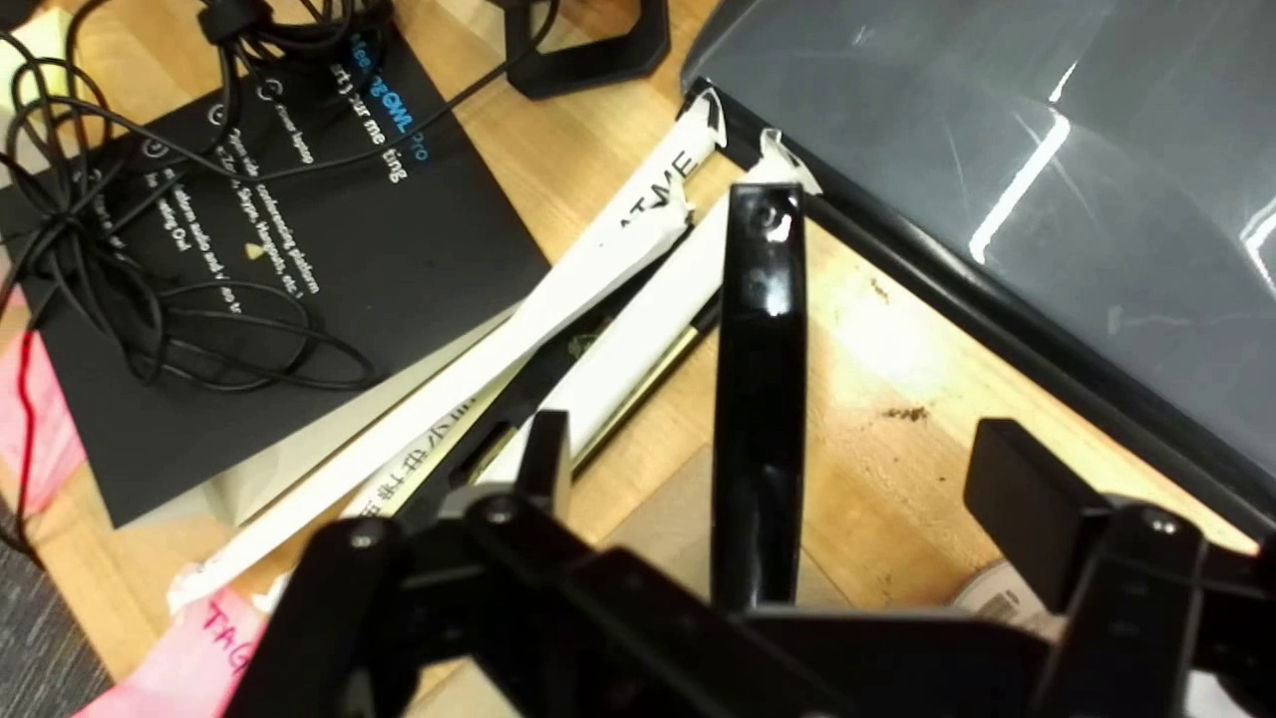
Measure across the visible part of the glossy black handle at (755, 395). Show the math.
Physical size ≈ 2.1 cm
Edge pixels: (714, 394), (805, 397)
Apparent size = √((805 - 714)² + (397 - 394)²) = 91 px
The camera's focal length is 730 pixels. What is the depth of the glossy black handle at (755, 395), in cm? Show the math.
Depth = focal length × physical size / apparent size = 730 × 2.1 / 91 = 16.8 cm
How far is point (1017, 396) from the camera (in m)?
0.22
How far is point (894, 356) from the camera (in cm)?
23.4
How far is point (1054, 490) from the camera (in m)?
0.13
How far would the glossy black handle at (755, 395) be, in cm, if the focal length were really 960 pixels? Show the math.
Depth = focal length × physical size / apparent size = 960 × 2.1 / 91 = 22.2 cm
